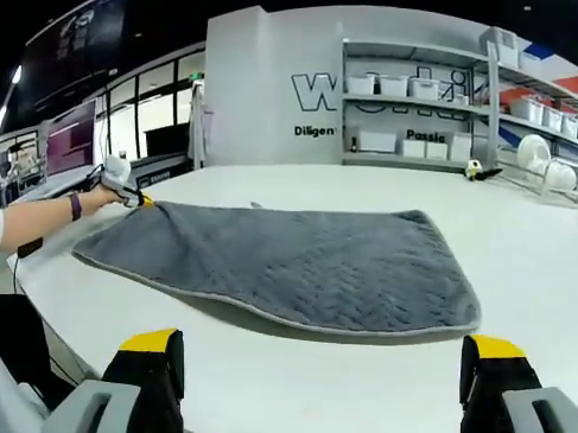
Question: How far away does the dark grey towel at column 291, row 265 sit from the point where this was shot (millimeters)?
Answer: 321

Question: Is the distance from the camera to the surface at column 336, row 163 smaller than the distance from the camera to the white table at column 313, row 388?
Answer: No

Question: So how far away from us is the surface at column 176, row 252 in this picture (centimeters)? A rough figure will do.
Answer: 36

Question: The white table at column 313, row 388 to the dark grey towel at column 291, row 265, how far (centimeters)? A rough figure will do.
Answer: 18

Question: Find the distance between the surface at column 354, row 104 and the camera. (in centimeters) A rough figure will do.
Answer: 254

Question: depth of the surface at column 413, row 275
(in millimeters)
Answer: 267

